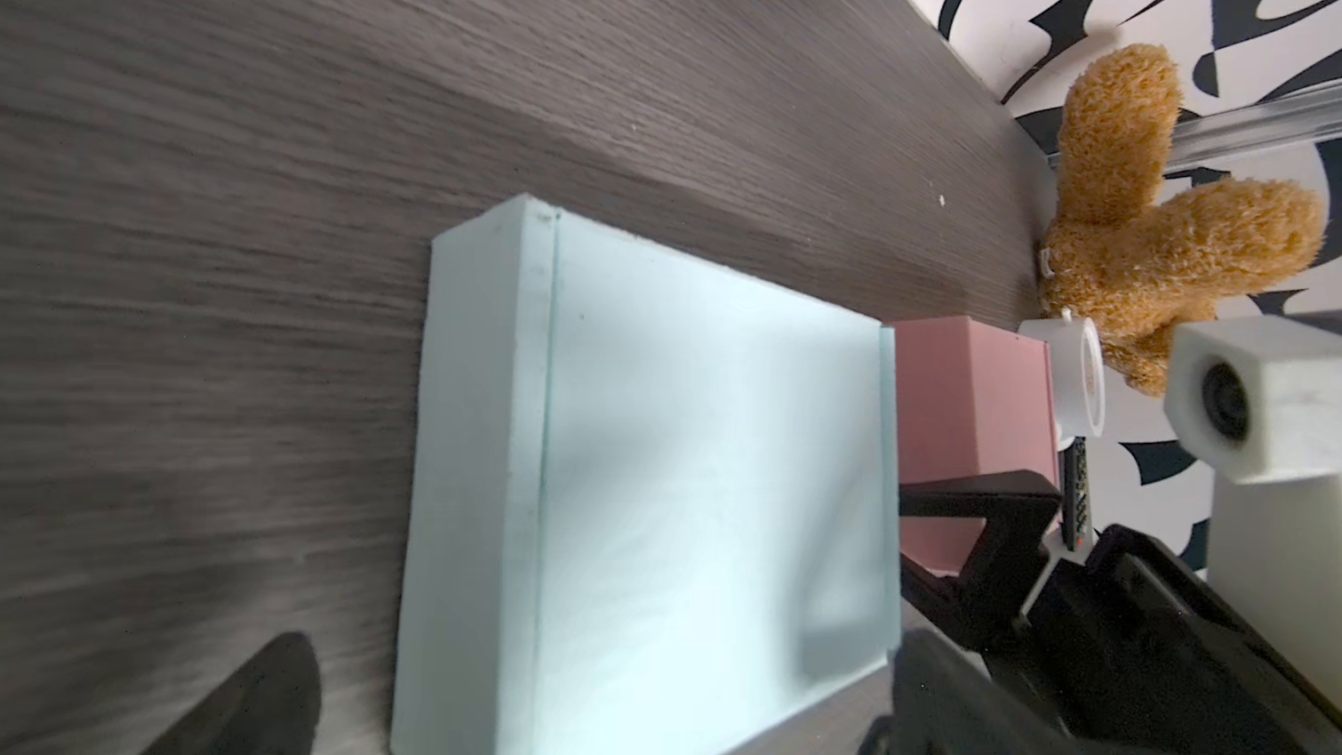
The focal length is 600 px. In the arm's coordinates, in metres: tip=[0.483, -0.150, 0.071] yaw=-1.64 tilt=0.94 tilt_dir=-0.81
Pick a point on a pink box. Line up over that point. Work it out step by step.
Pink box: at (969, 394)
Going straight down, the gripper lands at: (567, 660)
Gap right in the image ≈ 0.227 m
Gap up in the image ≈ 0.053 m
Image right, in the arm's axes = (cos(yaw), sin(yaw)) = (cos(-1.64), sin(-1.64)) = (-0.069, -0.998)
Image up, in the arm's axes = (-sin(yaw), cos(yaw)) = (0.998, -0.069)
Move = gap right * image right + gap up * image up = 0.227 * (-0.069, -0.998) + 0.053 * (0.998, -0.069) = (0.037, -0.230) m
Goal = tip + move = (0.483, -0.150) + (0.037, -0.230) = (0.520, -0.380) m
Length of the move = sqrt(0.037^2 + (-0.230)^2) = 0.233 m
Lined up to begin with (within 0.02 m)? 0.233 >= 0.02, so no
